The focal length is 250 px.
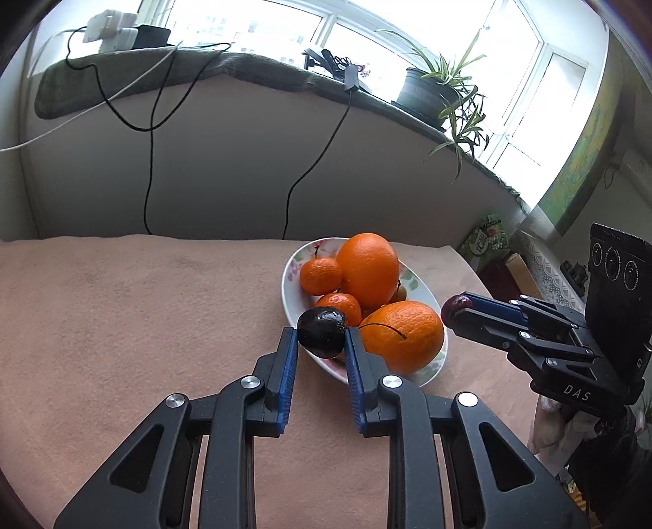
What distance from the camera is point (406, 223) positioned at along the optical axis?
1.970 ft

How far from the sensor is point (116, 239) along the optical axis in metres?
0.196

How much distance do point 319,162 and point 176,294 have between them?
0.997 feet

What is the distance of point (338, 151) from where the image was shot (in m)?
0.383

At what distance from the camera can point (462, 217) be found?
2.238ft

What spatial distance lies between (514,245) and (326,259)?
123.2 cm

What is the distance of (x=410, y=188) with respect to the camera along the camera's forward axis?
1.681ft

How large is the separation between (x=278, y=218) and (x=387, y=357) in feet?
1.099

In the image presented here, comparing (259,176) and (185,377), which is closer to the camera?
(185,377)

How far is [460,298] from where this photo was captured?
0.150 meters

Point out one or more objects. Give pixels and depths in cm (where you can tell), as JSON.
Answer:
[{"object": "white floral bowl", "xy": [290, 281], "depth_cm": 21.8}, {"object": "dark stemmed cherry", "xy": [322, 332], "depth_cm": 11.8}, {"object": "low wall", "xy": [228, 171], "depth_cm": 33.4}, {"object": "potted plant", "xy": [440, 92]}]

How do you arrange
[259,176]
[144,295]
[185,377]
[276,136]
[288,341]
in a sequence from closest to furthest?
1. [288,341]
2. [185,377]
3. [144,295]
4. [276,136]
5. [259,176]

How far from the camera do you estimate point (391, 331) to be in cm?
16.9

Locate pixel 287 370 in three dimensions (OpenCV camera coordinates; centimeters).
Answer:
(-1.2, 3.8, 8.8)

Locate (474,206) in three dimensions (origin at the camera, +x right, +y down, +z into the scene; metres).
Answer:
(0.488, -0.201, 0.667)

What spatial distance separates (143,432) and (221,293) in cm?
17.1

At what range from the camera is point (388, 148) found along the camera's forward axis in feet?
1.358

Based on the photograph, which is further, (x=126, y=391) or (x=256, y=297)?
(x=256, y=297)
